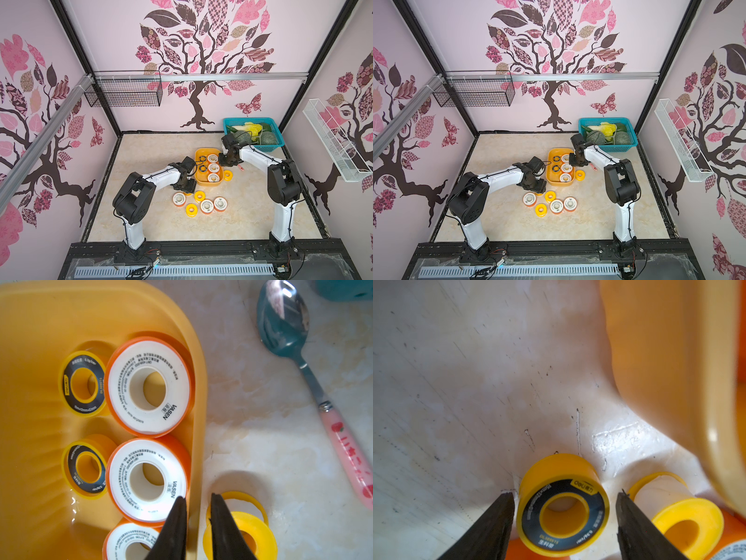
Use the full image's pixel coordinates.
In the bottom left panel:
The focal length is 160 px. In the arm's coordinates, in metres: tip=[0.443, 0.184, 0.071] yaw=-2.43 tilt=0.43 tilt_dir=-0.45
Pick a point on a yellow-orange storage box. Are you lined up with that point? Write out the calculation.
Yellow-orange storage box: at (16, 401)
Where the gripper would land: (199, 505)
Gap right in the image: about -0.162 m
Gap up in the image: about 0.058 m
Image right, in the arm's axes = (cos(yaw), sin(yaw)) = (cos(-2.43), sin(-2.43)) = (-0.757, -0.653)
Image up, in the arm's axes = (-sin(yaw), cos(yaw)) = (0.653, -0.757)
Move = gap right * image right + gap up * image up = -0.162 * (-0.757, -0.653) + 0.058 * (0.653, -0.757) = (0.161, 0.062) m
New position = tip + move = (0.443, 0.184) + (0.161, 0.062) = (0.604, 0.246) m
Distance to move = sqrt(0.161^2 + 0.062^2) = 0.173 m
Lined up (within 0.02 m)? 0.173 >= 0.02, so no
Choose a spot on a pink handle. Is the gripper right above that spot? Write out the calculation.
Pink handle: at (350, 456)
Where the gripper would land: (199, 505)
Gap right in the image: about 0.108 m
Gap up in the image: about 0.021 m
Image right, in the arm's axes = (cos(yaw), sin(yaw)) = (cos(-2.43), sin(-2.43)) = (-0.757, -0.653)
Image up, in the arm's axes = (-sin(yaw), cos(yaw)) = (0.653, -0.757)
Move = gap right * image right + gap up * image up = 0.108 * (-0.757, -0.653) + 0.021 * (0.653, -0.757) = (-0.068, -0.086) m
New position = tip + move = (0.443, 0.184) + (-0.068, -0.086) = (0.375, 0.098) m
Distance to move = sqrt((-0.068)^2 + (-0.086)^2) = 0.110 m
Lined up (within 0.02 m)? 0.110 >= 0.02, so no
